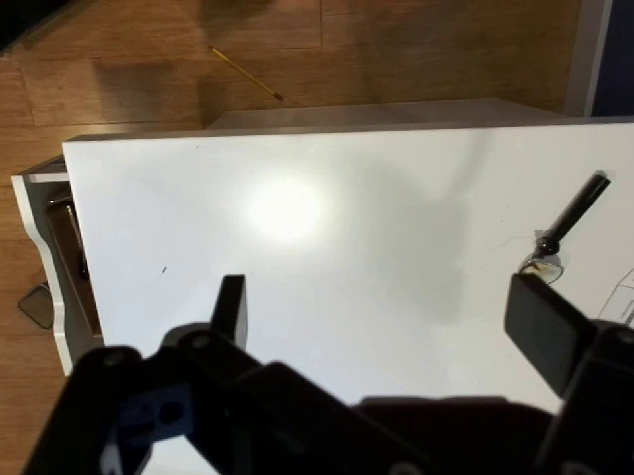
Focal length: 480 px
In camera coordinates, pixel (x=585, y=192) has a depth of 0.373 m.
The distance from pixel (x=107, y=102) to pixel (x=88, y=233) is 0.816 m.
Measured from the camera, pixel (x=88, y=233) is 0.388 m away.
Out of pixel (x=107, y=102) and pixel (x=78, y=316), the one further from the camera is pixel (x=107, y=102).
